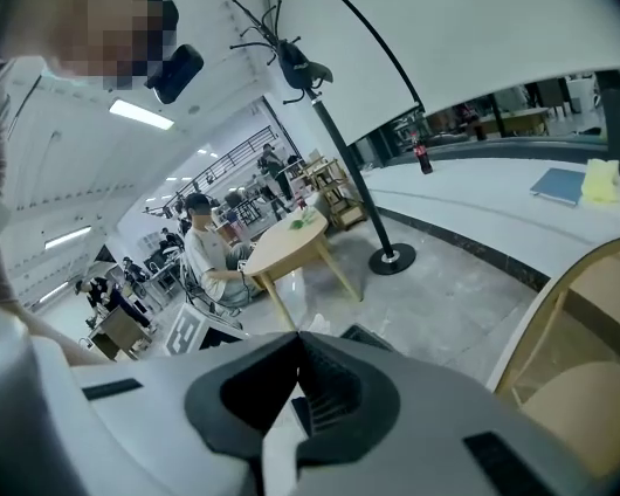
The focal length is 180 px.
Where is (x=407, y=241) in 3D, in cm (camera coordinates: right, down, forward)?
(66.3, -4.4, 112.2)

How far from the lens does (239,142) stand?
3518 millimetres

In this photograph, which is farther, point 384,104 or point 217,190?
point 217,190

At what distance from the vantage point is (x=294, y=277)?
60.59 inches

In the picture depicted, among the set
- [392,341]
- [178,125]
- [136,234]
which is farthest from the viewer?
[136,234]

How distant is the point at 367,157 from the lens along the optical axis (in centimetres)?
211.4

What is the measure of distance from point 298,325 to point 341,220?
3.924 feet

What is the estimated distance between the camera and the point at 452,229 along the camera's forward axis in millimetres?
795

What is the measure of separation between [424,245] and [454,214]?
0.309 meters

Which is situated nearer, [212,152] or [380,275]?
[380,275]

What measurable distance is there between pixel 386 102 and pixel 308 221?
3.081 feet

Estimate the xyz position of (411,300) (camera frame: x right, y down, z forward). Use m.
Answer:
(0.468, 0.239, 0.741)

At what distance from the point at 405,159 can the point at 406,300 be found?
3.859ft

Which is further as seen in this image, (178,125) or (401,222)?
(178,125)

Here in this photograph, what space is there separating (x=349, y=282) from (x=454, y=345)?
1.729 ft

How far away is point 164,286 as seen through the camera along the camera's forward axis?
138.06 inches

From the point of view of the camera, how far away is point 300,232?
0.905 m

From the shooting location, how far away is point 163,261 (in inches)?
142.28

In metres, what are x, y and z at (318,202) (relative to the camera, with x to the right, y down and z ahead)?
(0.097, -0.492, 1.897)

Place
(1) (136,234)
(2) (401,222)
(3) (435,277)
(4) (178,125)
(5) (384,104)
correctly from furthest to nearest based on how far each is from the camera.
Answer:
(1) (136,234)
(4) (178,125)
(2) (401,222)
(5) (384,104)
(3) (435,277)

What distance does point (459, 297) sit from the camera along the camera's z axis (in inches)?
23.79

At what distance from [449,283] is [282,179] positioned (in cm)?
359.2

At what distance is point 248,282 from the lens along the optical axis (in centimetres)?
147.7
